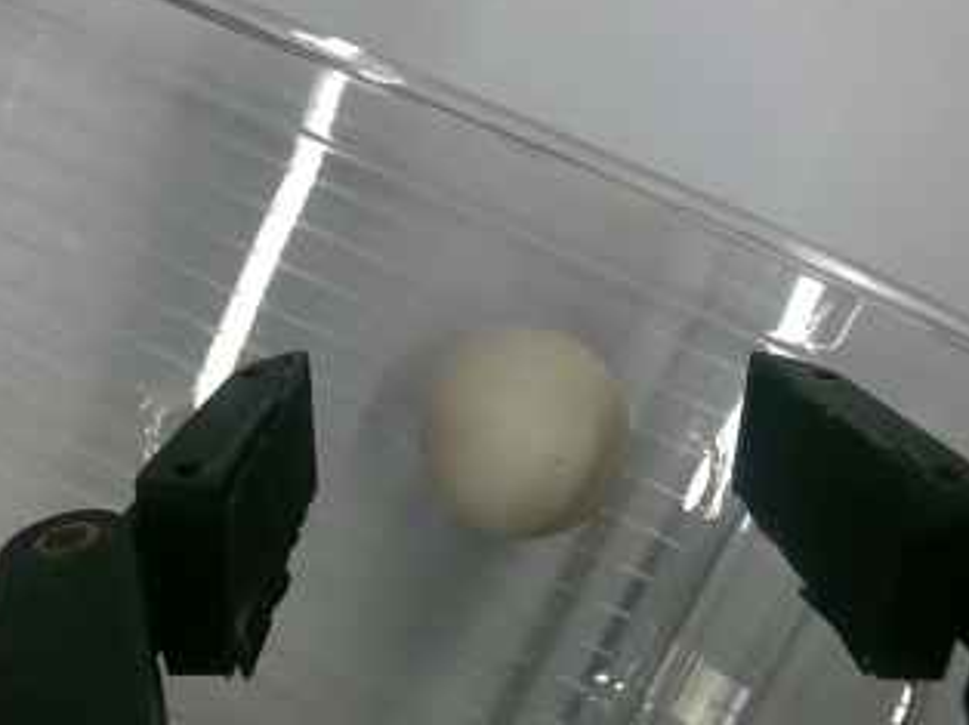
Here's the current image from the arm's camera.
need width of the white ball located at (526, 411)
Use cm. Around 4.6 centimeters across.
Please tell me the depth of the white ball located at (526, 411) as seen from the camera. Use cm. Depth: 14.3 centimeters.
